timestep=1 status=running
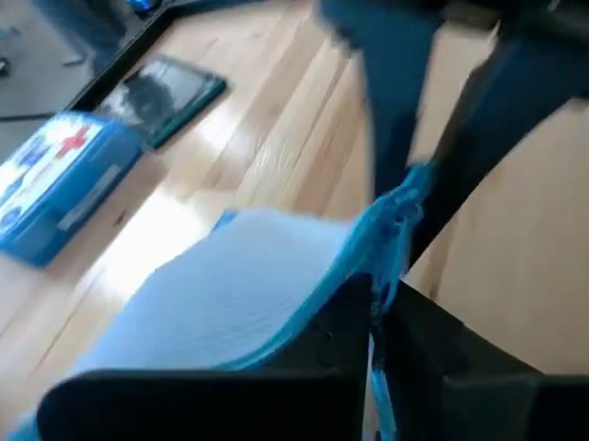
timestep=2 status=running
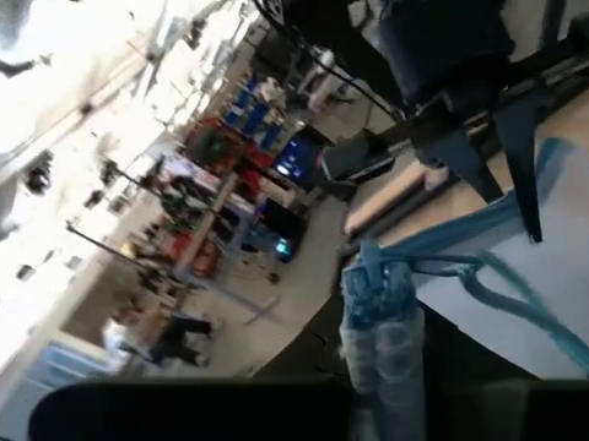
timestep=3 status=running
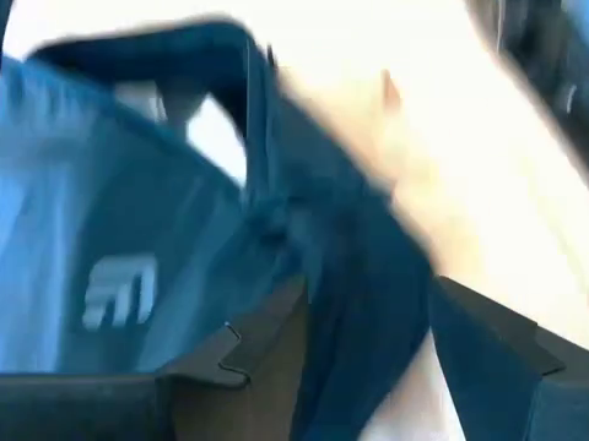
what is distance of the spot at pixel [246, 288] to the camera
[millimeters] 172 mm
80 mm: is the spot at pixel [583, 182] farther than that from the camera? Yes
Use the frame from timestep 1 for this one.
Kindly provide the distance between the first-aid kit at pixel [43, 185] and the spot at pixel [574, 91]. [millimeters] 410 mm
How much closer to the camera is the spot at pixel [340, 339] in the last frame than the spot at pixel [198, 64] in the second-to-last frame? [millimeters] 5098 mm
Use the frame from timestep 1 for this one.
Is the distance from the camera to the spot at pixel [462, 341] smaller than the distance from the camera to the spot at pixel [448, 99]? Yes
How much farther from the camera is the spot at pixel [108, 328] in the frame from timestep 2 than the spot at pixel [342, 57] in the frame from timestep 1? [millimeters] 4209 mm
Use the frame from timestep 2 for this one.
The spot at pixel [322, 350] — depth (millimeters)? 66 mm
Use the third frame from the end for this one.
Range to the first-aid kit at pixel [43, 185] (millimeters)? 377 mm
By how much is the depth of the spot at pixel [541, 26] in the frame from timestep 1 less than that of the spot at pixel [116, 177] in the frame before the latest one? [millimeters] 4832 mm
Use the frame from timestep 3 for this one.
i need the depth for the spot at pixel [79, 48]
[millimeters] 262 mm
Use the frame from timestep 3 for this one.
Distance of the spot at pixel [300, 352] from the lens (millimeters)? 90 mm
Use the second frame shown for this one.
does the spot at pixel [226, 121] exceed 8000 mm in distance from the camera No
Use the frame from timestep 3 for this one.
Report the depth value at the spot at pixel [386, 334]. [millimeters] 163 mm
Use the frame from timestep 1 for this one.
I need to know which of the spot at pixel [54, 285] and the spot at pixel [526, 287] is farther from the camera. The spot at pixel [54, 285]
